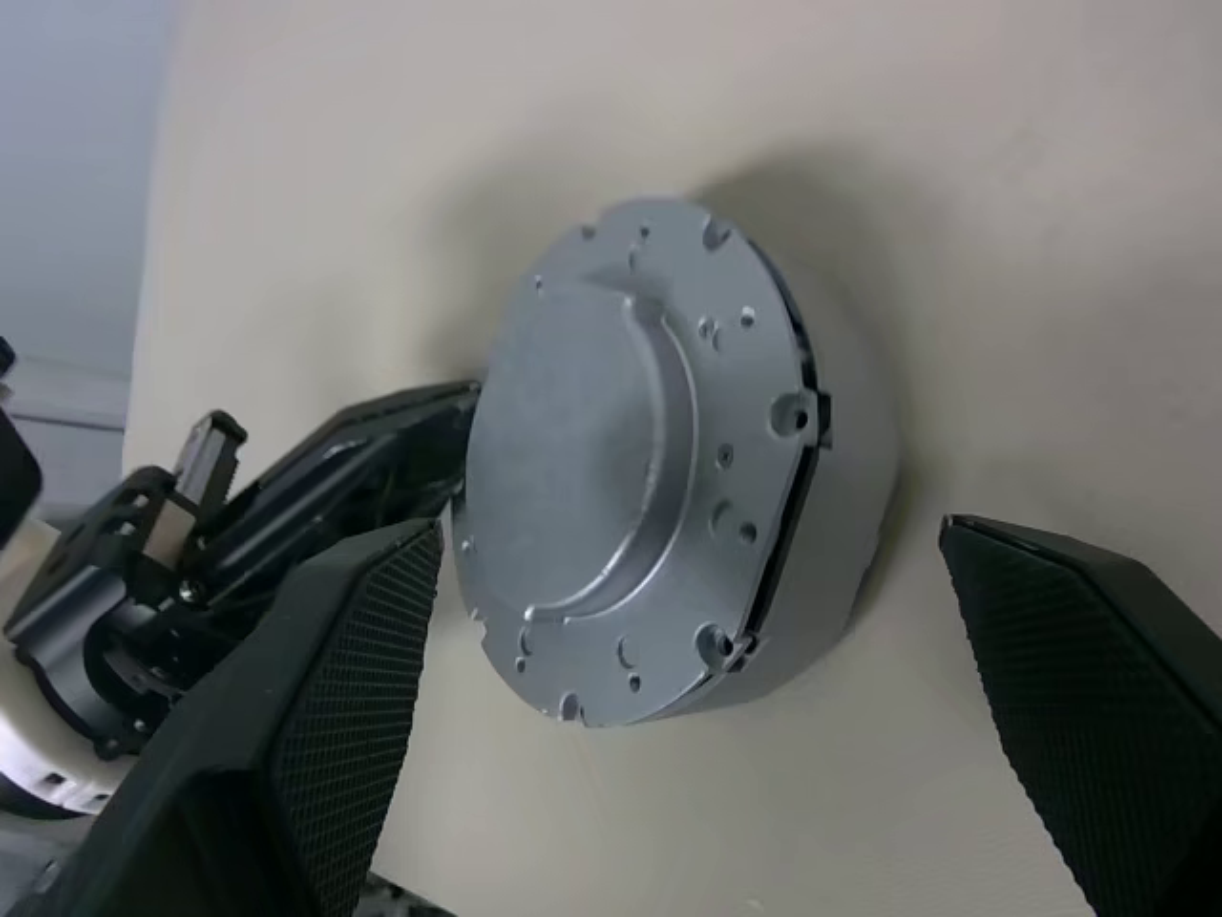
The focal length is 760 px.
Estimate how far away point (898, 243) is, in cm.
13.1
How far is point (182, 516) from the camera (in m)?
0.166
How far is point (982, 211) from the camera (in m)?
0.121
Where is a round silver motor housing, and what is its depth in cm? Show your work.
Location: (684, 447)
Edge pixels: (608, 725), (744, 235)
Size in the image = sqrt((744 - 608)**2 + (725 - 235)**2) = 509 px
Physical size ~ 7.7 cm
Depth = focal length * physical size / size in the image = 760 * 7.7 / 509 = 11.5 cm
